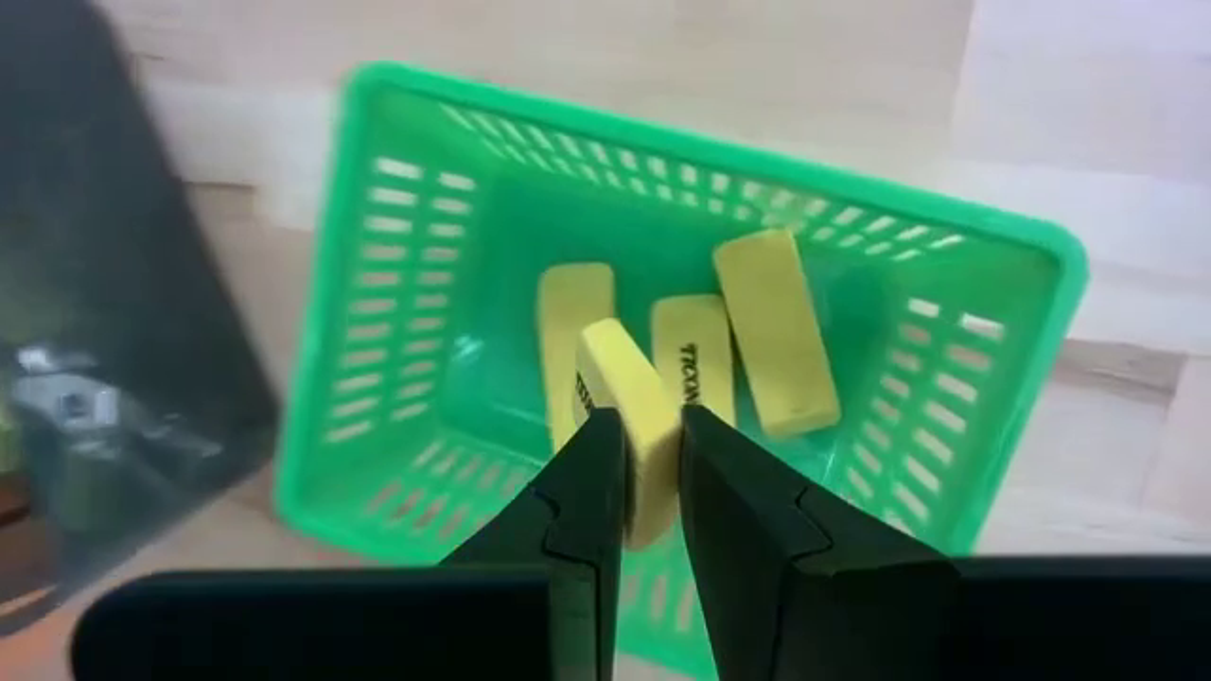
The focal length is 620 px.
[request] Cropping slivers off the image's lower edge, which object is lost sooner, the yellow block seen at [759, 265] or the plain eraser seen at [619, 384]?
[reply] the plain eraser
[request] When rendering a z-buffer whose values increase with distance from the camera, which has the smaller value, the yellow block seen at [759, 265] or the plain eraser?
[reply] the plain eraser
